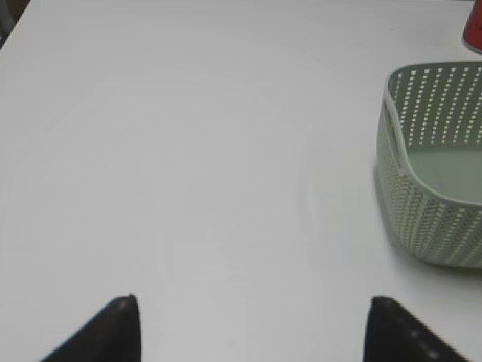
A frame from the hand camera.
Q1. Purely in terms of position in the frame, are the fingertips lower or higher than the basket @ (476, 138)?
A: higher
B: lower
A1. B

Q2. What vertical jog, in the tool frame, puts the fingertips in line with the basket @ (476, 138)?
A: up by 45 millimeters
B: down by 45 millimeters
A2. B

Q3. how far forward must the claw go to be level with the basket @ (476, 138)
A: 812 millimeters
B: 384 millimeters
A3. B

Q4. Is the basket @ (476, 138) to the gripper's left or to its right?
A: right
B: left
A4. A

